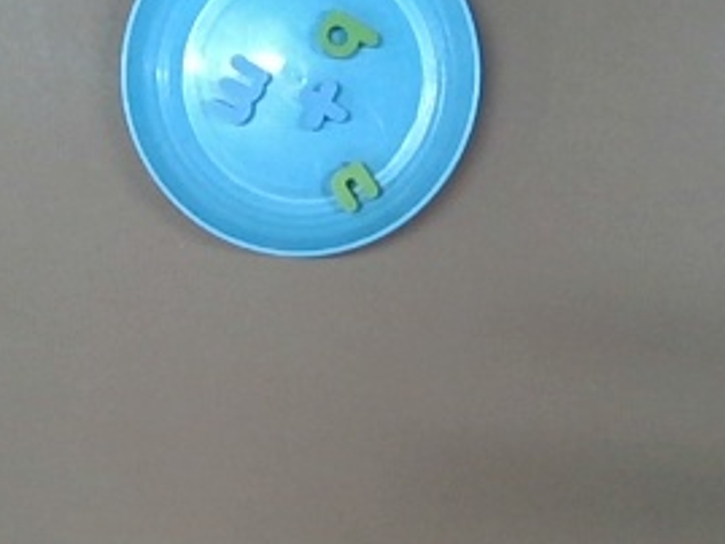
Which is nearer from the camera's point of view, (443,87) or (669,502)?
(443,87)

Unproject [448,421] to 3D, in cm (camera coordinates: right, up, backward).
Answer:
(5.1, -9.1, -63.0)

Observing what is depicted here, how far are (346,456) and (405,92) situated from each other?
0.219 metres

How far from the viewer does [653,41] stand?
0.605 metres

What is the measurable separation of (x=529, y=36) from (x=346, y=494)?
0.291 meters

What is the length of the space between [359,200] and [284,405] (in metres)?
0.132

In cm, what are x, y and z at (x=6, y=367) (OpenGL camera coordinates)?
(-21.7, -5.9, -62.7)

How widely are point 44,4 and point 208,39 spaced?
9.9cm

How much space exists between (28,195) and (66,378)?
11.3 centimetres

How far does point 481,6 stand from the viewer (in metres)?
0.603

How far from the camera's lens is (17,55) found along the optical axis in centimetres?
60.7

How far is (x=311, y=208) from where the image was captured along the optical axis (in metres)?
0.606

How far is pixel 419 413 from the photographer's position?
2.065 feet

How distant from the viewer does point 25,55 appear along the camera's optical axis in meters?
0.606

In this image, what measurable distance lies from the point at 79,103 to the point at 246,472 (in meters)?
0.242

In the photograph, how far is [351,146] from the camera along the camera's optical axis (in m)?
0.605

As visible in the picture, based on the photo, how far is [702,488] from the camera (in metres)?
0.634

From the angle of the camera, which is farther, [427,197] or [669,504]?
[669,504]

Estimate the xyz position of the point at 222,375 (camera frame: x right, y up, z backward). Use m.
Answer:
(-0.085, -0.063, -0.627)

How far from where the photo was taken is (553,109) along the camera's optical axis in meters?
0.609

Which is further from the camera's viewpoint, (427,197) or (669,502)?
(669,502)
